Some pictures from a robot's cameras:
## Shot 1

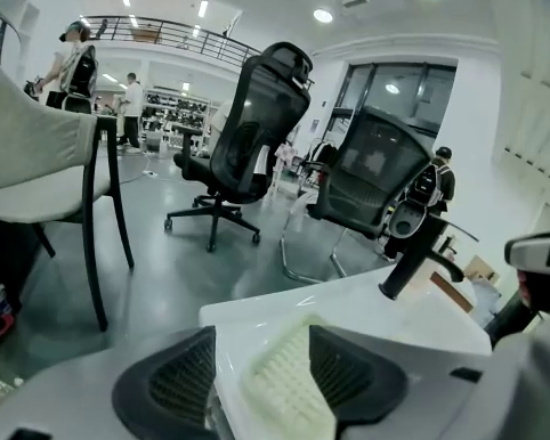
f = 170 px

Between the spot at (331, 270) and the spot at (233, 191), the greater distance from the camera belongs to the spot at (331, 270).
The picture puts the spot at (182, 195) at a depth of 1.6 metres.
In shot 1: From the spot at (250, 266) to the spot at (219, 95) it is 5.6 metres.
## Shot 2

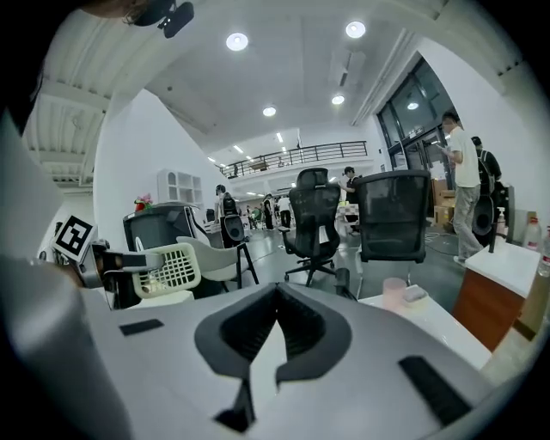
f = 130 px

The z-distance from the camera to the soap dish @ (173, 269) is 0.2 metres.
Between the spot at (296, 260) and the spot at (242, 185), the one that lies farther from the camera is the spot at (242, 185).
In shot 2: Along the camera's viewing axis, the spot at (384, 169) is 4.1 metres out.
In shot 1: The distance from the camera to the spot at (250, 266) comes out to 1.0 metres.
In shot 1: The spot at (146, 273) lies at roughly 0.7 metres from the camera.
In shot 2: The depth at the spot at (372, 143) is 4.4 metres.
